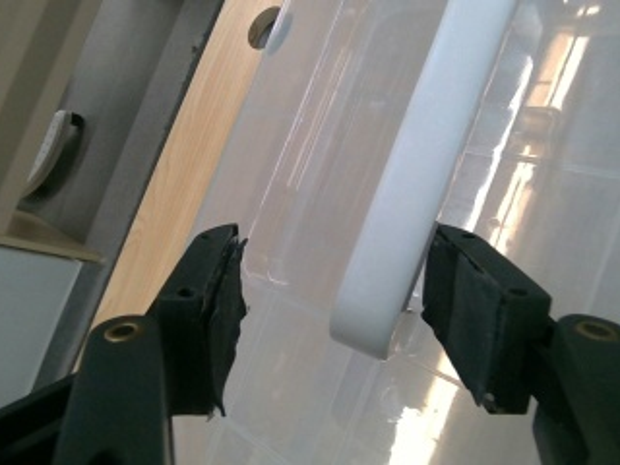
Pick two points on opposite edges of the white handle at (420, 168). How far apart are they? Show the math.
Physical size: about 1.2 cm
Edge pixels: (389, 157), (449, 180)
Size in pixels = sqrt((449 - 389)^2 + (180 - 157)^2) = 64 px
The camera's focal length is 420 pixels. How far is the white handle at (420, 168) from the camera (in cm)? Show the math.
Distance from the camera = focal length * physical size / size in pixels = 420 * 1.2 / 64 = 7.9 cm
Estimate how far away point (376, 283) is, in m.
0.079
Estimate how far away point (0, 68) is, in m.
1.117
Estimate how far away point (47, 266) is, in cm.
133.1
